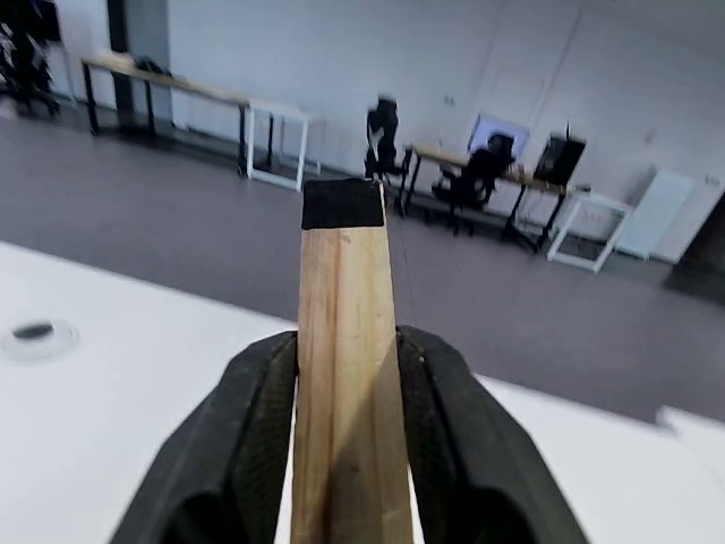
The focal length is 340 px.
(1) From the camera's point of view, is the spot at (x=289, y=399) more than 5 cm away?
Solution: yes
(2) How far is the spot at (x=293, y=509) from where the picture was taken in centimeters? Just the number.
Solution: 8
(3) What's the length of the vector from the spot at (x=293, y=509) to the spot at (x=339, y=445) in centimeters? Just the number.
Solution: 2
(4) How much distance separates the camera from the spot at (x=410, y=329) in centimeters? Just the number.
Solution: 10
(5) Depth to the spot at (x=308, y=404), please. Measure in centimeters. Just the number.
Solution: 9
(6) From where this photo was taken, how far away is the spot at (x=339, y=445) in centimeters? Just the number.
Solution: 9
